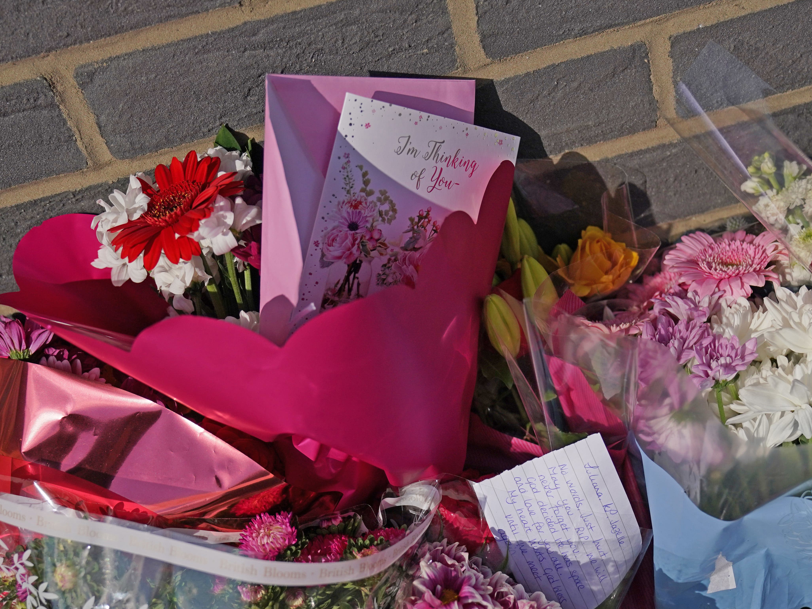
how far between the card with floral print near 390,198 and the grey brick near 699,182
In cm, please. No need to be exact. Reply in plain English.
Roughly 27 centimetres.
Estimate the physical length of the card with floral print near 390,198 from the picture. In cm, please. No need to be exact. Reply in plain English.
It's 18 centimetres long.
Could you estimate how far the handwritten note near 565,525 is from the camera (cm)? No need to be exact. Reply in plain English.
It's about 61 centimetres away.
